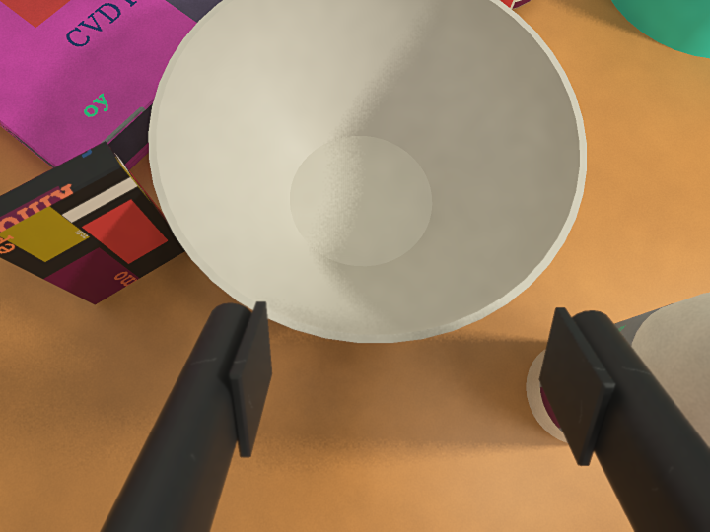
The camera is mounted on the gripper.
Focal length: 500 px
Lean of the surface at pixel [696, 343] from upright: 18 deg
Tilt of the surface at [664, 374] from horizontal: 74 deg
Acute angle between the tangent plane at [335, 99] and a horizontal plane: 49 deg
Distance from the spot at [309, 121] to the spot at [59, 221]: 11.8cm
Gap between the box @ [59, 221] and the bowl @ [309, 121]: 0.5cm
